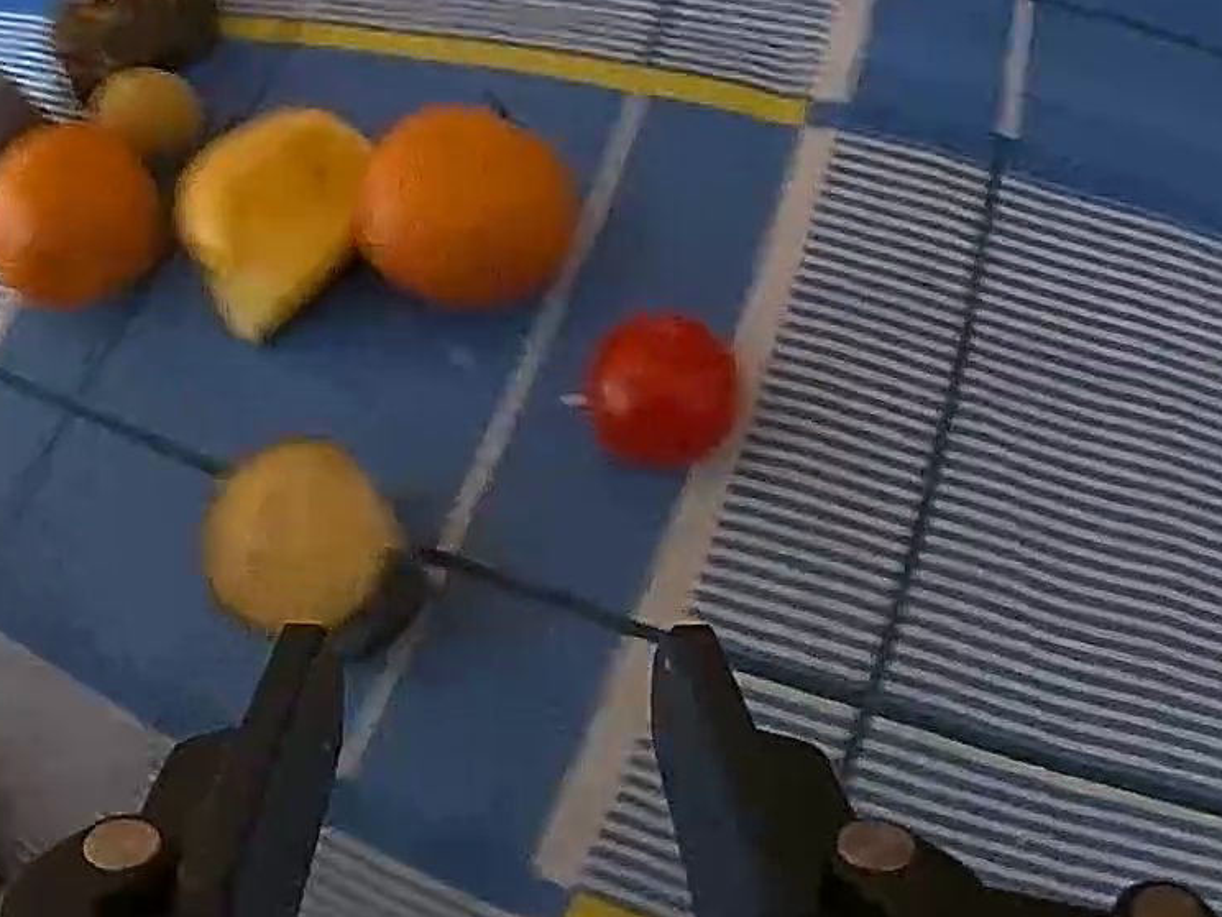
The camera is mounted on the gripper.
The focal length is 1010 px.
Tap the red tomato near (661, 390) on its right side, camera view. Does the red tomato near (661, 390) end up closer or farther, relative to the yellow wedge? Closer
If the photo were rotated 90 degrees clockwise, which would be further left: the yellow wedge or the red tomato near (661, 390)? The red tomato
To approach the yellow wedge, should a gripper at the image's centre head right or left in the picture? Left
